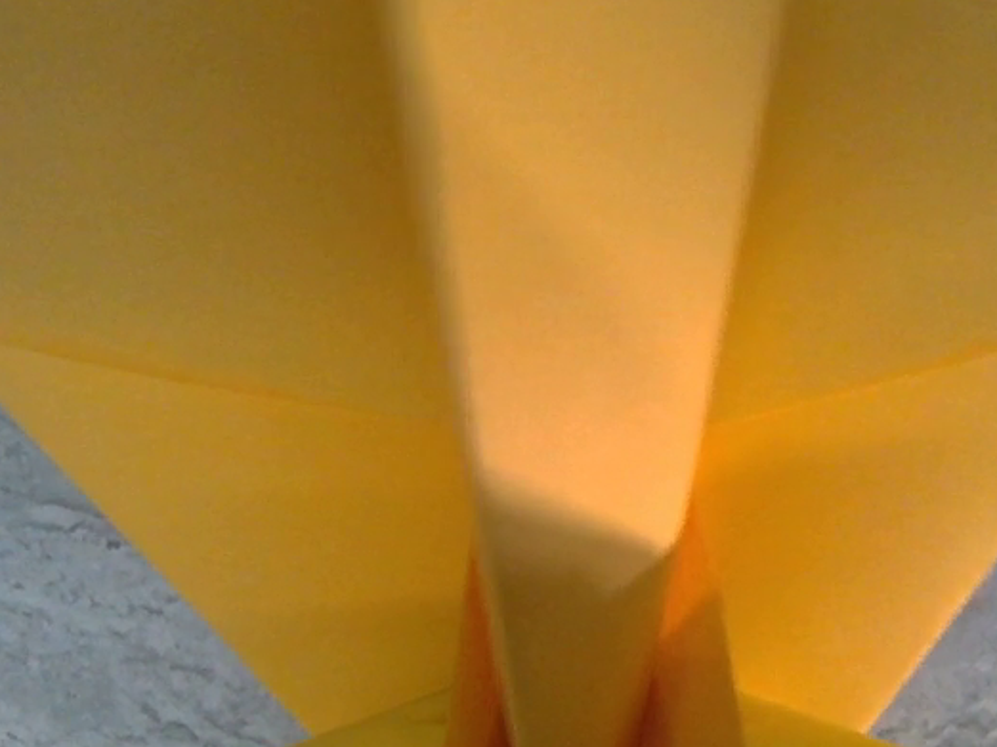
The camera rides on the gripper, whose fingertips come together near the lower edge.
- From fingertips to the orange-yellow paper plane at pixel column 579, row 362, what's the distance? No need to be exact. Use a full sentence.
- From the end effector fingertips to the orange-yellow paper plane it is 0.05 m.
